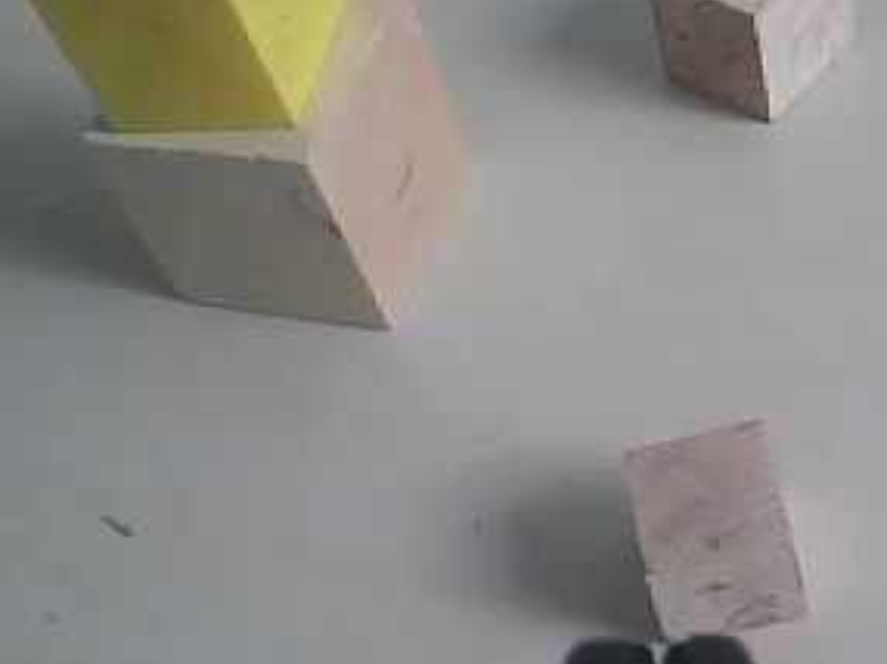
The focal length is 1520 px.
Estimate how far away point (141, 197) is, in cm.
48.0
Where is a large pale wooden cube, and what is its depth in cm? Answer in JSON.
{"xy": [308, 203], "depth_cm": 45.5}
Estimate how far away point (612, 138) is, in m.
0.54
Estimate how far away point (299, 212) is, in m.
0.46
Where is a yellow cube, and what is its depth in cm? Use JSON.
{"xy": [187, 13], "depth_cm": 41.9}
